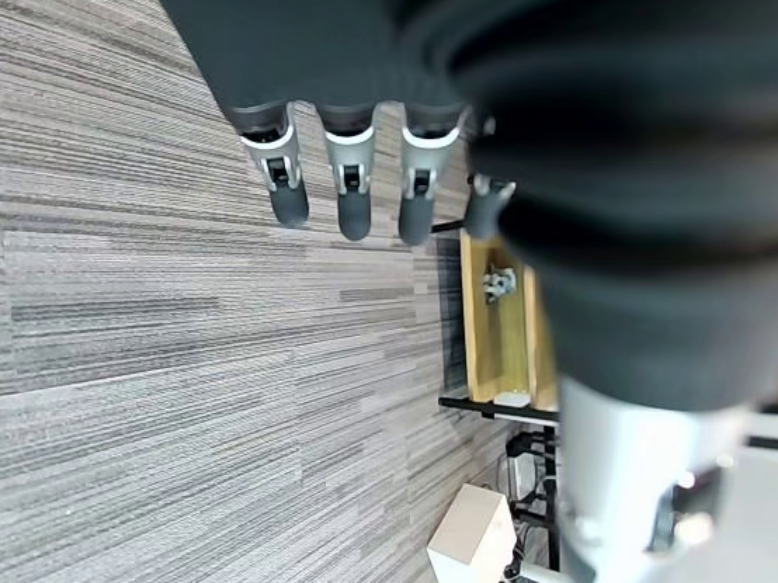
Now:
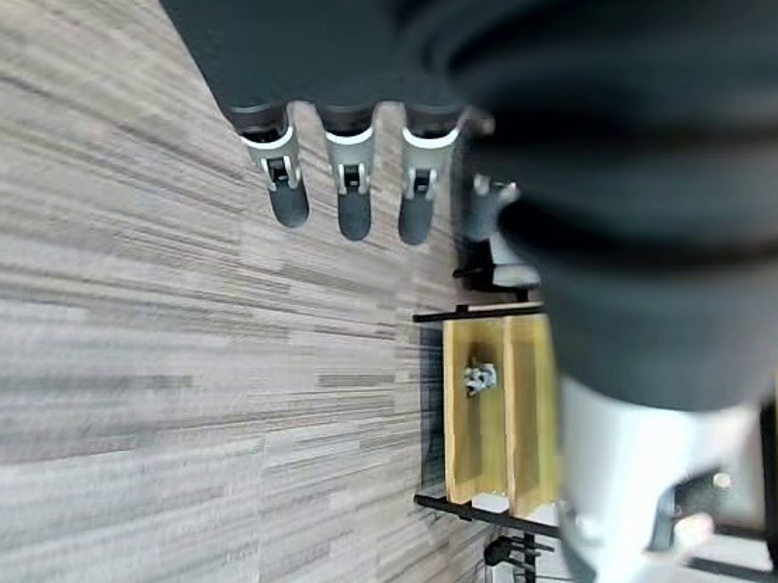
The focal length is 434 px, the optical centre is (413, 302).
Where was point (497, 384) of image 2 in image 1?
[517, 287]
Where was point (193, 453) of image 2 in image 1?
[229, 367]
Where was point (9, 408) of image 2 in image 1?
[52, 333]
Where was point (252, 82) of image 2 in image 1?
on the gripper
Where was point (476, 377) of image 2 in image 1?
[495, 282]
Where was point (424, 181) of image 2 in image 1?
on the gripper
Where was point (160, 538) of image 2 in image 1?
[211, 442]
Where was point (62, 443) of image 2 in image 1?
[108, 363]
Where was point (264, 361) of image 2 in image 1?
[285, 280]
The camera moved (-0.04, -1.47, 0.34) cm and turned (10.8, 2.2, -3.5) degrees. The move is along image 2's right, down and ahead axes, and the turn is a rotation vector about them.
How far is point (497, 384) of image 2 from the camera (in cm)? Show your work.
Same point in image 1: (517, 287)
Lens distortion: small
With the camera's turn undone = (517, 287) rotated by (-10.8, -2.2, 3.5) degrees = (499, 375)
Disparity in y = 375 - 384 = -9 px, too small to triangulate
Estimated depth ≈ 137.1 cm
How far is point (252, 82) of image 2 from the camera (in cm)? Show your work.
Same point in image 1: it moves with the camera, so can't triangulate
Estimated depth ≈ 8.4 cm
